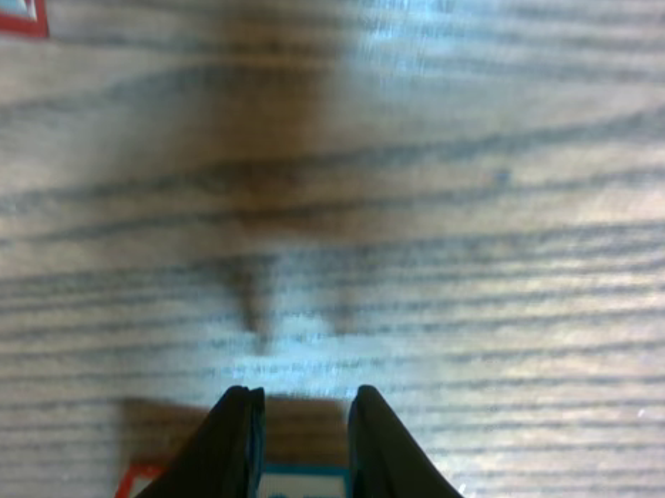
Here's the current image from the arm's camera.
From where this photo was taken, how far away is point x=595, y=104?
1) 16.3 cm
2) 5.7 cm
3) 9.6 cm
3) 9.6 cm
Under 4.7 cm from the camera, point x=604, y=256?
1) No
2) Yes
1) No
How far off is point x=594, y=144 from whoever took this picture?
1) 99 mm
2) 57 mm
1) 99 mm
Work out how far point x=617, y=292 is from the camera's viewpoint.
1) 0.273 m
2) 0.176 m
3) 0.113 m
3) 0.113 m
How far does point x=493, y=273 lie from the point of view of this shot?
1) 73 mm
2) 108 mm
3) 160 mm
2) 108 mm
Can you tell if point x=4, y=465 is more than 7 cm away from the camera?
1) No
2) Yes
2) Yes
